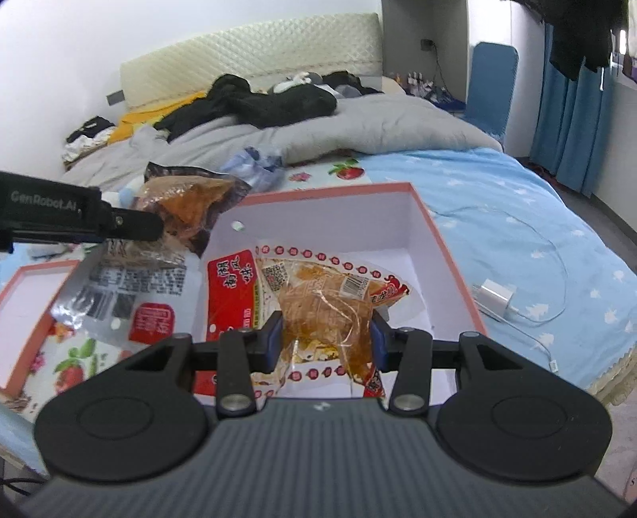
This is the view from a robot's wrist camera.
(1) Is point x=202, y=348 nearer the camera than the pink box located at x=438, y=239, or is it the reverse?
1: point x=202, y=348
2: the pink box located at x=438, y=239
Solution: 1
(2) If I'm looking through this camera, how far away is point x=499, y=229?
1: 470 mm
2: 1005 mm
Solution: 1
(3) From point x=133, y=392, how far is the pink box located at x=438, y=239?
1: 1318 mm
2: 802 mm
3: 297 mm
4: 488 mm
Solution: 3
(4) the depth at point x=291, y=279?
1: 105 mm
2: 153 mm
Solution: 2
